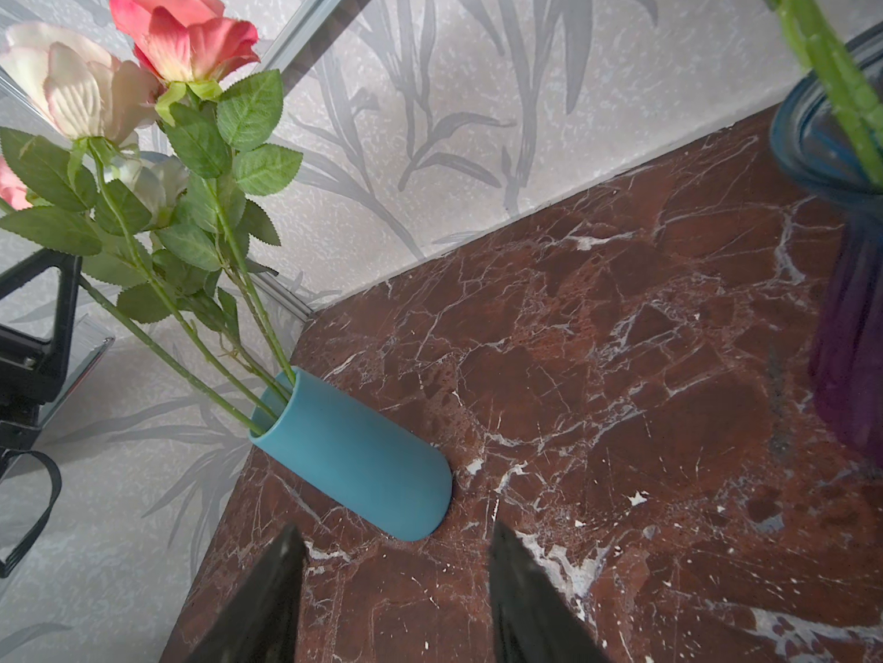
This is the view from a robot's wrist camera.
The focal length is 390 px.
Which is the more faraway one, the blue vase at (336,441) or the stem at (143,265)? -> The blue vase, by depth.
